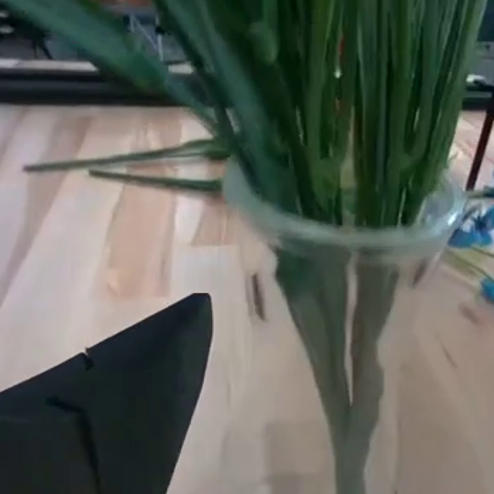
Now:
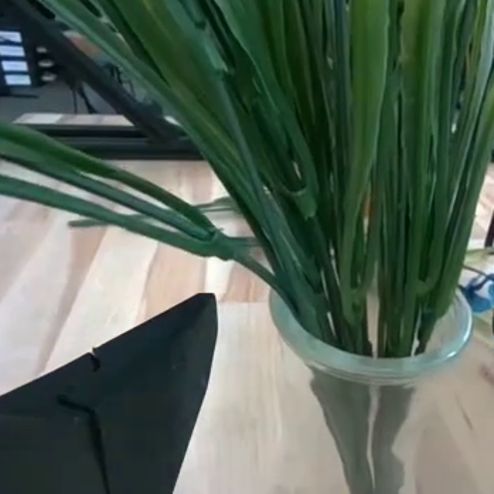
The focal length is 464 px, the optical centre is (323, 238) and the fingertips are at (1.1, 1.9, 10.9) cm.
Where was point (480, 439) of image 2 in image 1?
[464, 378]
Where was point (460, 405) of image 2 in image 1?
[441, 343]
